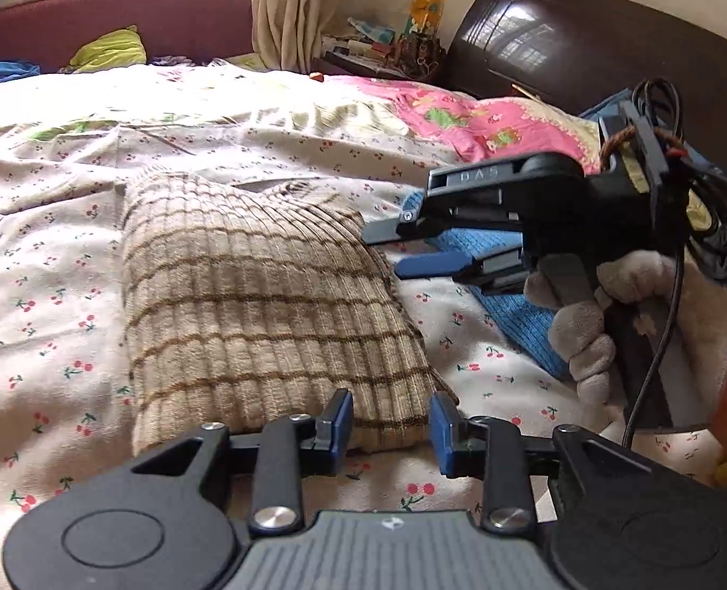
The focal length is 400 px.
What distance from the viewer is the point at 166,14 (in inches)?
55.24

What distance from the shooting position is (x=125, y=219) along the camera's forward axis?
0.26 metres

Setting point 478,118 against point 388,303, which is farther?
point 478,118

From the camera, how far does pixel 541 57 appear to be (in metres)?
0.99

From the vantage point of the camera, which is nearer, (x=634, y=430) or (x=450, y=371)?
(x=634, y=430)

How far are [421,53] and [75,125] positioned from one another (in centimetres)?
128.9

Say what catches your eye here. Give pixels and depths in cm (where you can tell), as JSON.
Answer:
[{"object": "cherry-print bed sheet", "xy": [40, 282]}, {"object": "yellow-green cloth", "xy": [110, 50], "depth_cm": 125.9}, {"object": "maroon bench", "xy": [120, 20], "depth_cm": 129.9}, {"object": "dark headboard", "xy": [602, 52], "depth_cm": 83.0}, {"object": "cluttered nightstand", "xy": [377, 47], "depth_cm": 154.4}, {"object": "pink floral quilt", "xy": [469, 122], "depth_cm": 81.0}]

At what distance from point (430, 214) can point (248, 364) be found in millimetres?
127

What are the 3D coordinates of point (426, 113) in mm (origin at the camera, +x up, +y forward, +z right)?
(419, 845, 140)

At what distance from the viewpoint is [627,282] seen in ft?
0.52

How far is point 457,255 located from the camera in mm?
268

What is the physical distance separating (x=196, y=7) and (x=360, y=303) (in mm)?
2050

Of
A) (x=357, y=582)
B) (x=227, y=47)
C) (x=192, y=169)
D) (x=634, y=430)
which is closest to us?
(x=357, y=582)

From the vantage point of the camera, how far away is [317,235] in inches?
10.52

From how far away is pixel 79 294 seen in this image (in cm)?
24.0

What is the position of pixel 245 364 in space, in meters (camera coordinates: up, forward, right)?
(-0.032, 0.178, -0.055)

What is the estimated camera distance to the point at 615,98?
0.76 meters

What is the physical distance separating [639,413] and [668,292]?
62 millimetres
